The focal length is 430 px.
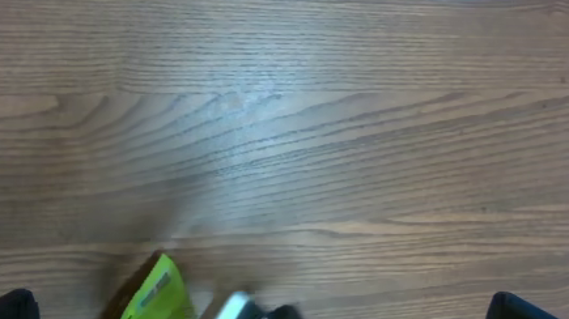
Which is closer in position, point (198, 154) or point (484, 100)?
point (198, 154)

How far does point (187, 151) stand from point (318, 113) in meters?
0.123

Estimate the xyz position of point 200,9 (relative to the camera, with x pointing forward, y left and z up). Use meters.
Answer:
(0.358, 0.072, 0.127)

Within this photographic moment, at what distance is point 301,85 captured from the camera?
0.386m

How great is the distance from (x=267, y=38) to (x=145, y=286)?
231 mm

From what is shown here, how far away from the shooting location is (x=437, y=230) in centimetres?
43.2

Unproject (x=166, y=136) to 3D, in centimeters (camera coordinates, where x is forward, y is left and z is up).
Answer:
(35.4, 10.0, 1.9)

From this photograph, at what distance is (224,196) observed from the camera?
370 millimetres

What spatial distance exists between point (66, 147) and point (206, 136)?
114mm

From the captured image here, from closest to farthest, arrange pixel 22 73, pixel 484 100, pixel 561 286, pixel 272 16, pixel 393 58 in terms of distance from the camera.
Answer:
pixel 22 73 → pixel 272 16 → pixel 393 58 → pixel 484 100 → pixel 561 286

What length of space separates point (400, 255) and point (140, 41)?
1.021ft

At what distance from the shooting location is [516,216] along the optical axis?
0.458 metres

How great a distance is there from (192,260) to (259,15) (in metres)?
0.223

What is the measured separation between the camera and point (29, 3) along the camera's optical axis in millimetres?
320

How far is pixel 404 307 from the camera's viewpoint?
1.400 ft

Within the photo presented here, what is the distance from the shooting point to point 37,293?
33.0cm

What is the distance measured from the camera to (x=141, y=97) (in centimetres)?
34.7

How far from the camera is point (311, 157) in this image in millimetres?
392

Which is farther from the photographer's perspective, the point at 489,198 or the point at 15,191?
the point at 489,198

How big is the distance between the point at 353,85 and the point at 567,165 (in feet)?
0.857

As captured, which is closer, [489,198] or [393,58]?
[393,58]

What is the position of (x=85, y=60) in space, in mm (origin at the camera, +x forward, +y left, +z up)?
(333, 161, 80)

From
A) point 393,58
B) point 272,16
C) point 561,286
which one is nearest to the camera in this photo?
point 272,16
